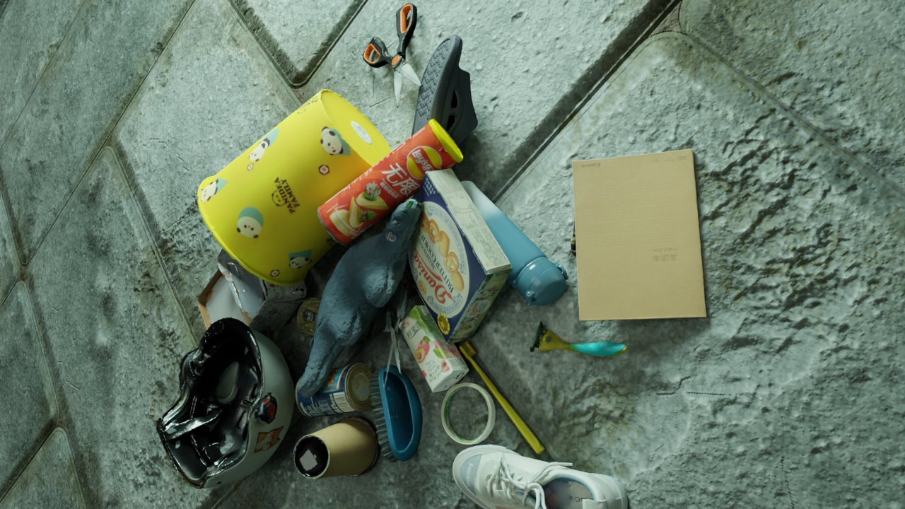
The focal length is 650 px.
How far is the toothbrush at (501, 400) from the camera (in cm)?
89.7
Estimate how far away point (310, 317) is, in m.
1.064
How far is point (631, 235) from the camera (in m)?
0.803
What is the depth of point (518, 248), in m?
0.874
